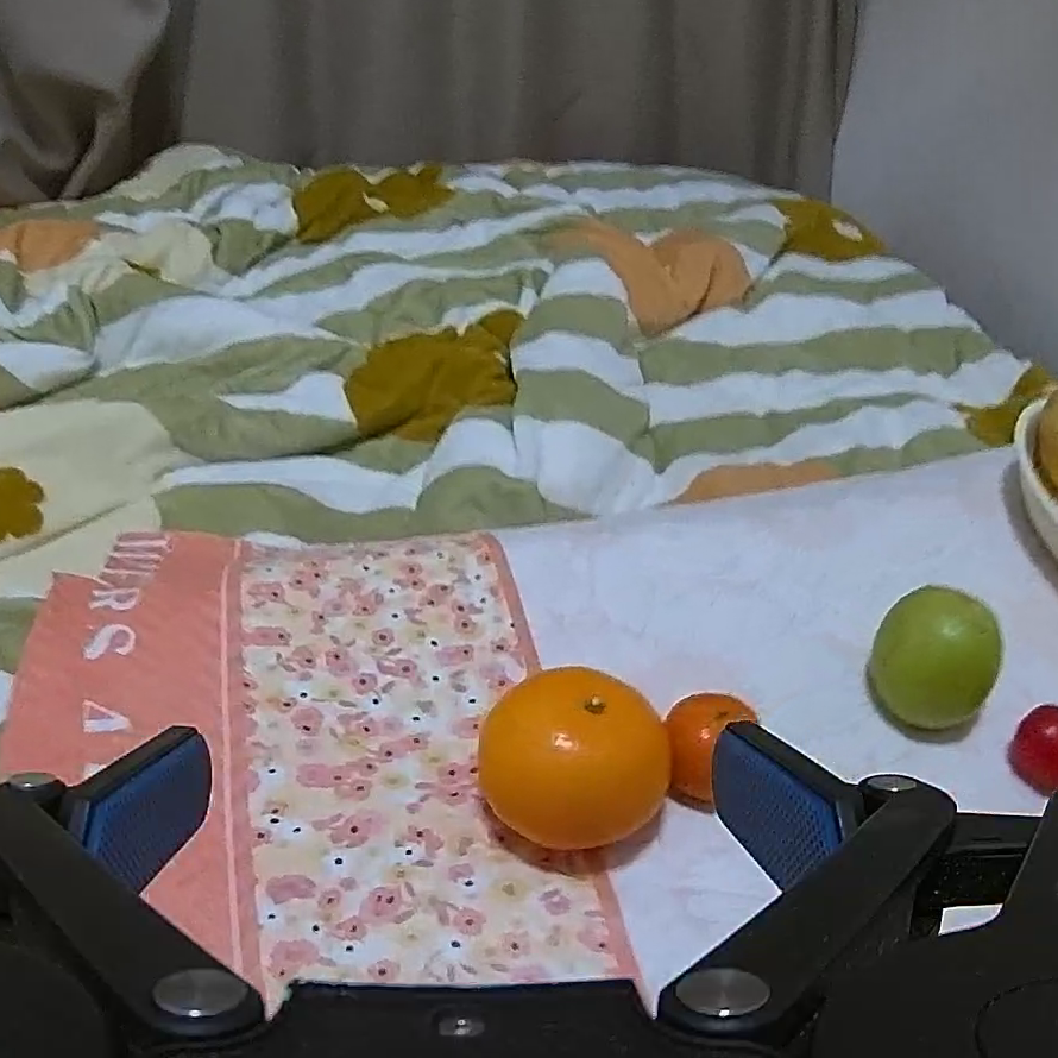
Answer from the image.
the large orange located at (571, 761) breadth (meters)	0.059
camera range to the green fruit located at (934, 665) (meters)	0.285
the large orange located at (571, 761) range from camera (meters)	0.248
